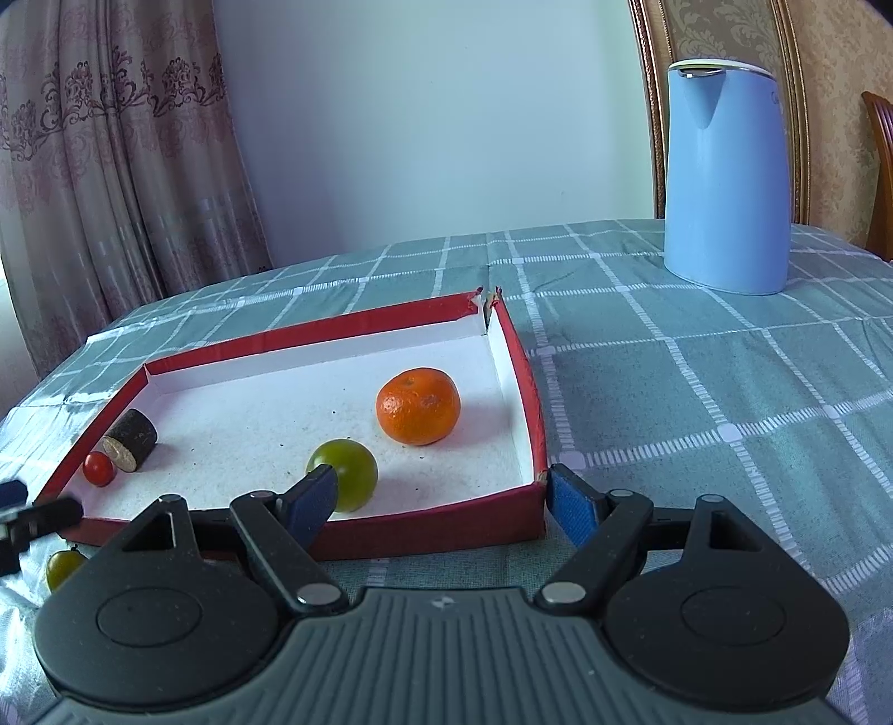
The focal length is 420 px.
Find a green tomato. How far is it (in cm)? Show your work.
Location: (355, 467)
Edges: (325, 443), (368, 501)
Size in the image = √((368 − 325)² + (501 − 443)²) = 72 px
True size ≈ 3.3 cm
Depth = focal length × true size ÷ size in the image = 420 × 3.3 ÷ 72 = 19.2 cm
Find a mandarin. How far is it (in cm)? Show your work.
Location: (417, 406)
Edges: (378, 420), (458, 393)
Size in the image = √((458 − 378)² + (420 − 393)²) = 84 px
True size ≈ 4.4 cm
Depth = focal length × true size ÷ size in the image = 420 × 4.4 ÷ 84 = 22.0 cm
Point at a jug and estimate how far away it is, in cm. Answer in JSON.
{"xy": [726, 240], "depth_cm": 31.3}
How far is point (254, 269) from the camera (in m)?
1.32
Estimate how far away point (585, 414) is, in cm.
22.5
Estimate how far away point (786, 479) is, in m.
0.15
